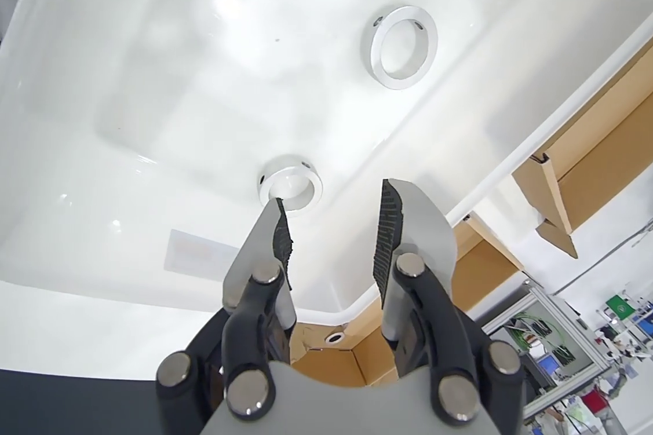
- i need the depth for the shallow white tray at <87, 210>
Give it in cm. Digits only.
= 18.6
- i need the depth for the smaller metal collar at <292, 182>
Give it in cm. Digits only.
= 23.1
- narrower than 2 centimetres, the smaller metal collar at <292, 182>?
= No.
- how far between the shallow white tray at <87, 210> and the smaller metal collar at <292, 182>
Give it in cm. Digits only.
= 14.0
